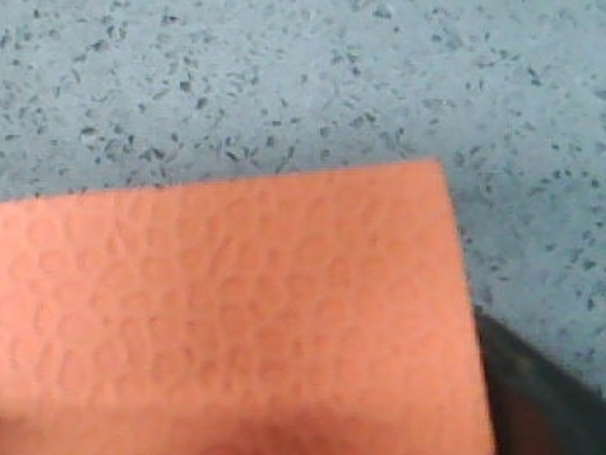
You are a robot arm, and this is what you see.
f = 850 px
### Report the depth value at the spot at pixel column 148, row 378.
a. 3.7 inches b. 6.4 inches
a

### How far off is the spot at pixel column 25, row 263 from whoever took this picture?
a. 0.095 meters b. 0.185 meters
a

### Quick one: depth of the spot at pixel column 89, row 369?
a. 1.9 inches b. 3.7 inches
b

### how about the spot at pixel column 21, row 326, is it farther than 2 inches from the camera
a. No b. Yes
b

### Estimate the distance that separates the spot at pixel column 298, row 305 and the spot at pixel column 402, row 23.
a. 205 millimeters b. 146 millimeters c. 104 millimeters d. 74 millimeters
c

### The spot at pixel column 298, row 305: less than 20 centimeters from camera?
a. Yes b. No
a

